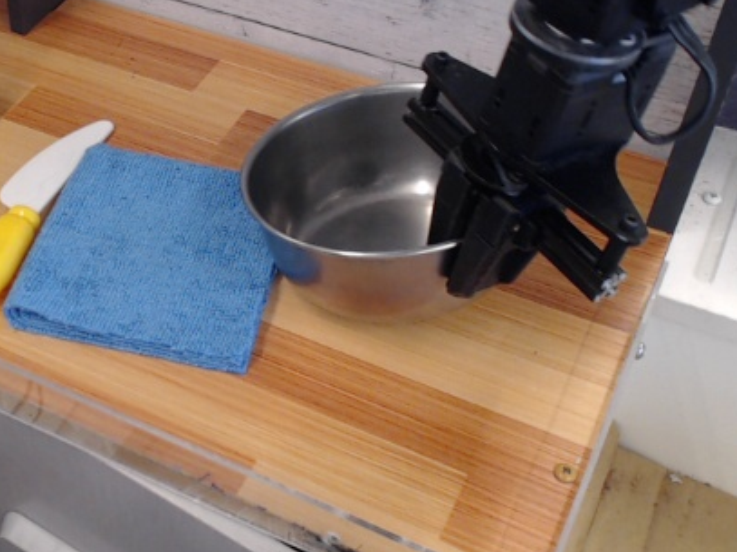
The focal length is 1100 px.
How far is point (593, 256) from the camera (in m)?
0.354
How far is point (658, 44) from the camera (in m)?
0.340
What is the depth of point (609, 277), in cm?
34.9
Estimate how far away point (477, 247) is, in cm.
38.1
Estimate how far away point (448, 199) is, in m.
0.388
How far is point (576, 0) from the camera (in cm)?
32.0
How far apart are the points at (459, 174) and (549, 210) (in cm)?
3.3
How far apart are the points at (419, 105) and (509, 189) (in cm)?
5.1
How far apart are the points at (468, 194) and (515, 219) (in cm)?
2.6
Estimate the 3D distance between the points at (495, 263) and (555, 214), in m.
0.026
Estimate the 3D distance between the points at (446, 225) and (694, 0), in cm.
11.1
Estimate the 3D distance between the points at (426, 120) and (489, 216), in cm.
5.0
